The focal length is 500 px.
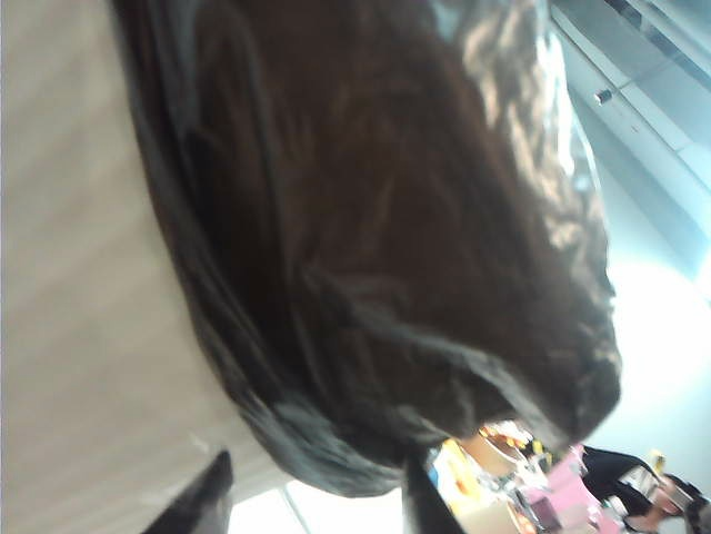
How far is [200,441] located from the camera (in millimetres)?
118

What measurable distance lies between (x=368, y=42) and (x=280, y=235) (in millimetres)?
31

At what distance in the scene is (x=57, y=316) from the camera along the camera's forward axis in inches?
4.03

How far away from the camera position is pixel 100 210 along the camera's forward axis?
0.09 m

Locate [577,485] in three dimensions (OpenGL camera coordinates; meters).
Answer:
(0.534, -0.546, -1.277)

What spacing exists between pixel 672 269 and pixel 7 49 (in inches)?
207.67

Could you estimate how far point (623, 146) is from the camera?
5.08 m

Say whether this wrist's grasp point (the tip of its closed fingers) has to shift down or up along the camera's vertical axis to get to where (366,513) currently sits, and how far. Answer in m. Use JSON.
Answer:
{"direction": "down", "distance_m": 0.238}

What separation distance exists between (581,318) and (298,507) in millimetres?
437

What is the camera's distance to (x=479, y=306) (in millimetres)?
81

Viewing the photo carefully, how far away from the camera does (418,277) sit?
0.262 feet

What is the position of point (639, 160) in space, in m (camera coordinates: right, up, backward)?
(2.678, 1.052, -4.954)

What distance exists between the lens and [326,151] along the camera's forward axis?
72mm

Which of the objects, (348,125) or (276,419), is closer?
(348,125)

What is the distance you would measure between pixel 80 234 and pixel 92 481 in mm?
68

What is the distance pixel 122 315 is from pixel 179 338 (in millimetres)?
12

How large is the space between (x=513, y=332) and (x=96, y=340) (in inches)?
3.26

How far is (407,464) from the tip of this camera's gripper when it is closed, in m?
0.02

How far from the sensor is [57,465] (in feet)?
0.40

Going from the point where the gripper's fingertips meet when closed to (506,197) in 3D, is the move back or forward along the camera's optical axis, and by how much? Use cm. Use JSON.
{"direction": "back", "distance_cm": 2.1}

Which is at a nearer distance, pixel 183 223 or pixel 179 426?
pixel 183 223

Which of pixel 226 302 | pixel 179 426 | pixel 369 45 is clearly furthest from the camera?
pixel 179 426

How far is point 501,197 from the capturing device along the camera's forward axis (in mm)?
74

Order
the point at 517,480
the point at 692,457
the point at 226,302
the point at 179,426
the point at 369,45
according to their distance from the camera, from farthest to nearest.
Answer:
the point at 692,457 → the point at 517,480 → the point at 179,426 → the point at 226,302 → the point at 369,45

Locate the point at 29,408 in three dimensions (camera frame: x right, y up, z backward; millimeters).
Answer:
(-75, -31, -113)

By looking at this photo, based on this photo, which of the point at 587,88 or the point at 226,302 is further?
the point at 587,88

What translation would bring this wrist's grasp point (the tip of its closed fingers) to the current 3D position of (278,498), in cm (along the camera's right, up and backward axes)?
(-6.6, -16.2, -34.4)
